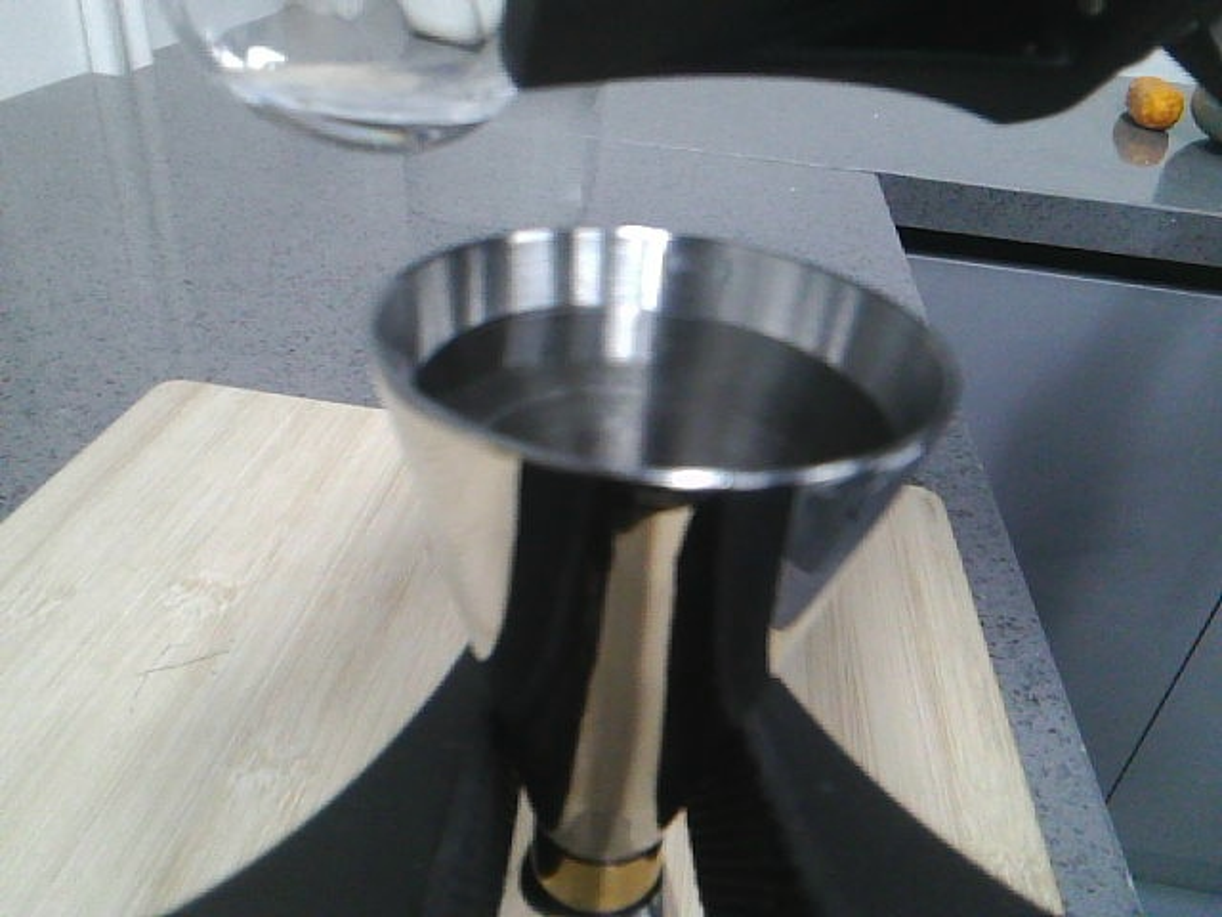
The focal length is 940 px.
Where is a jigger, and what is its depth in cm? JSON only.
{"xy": [659, 425], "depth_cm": 9.7}
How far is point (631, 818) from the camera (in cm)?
9.1
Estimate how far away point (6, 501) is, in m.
0.30
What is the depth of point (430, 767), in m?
0.08
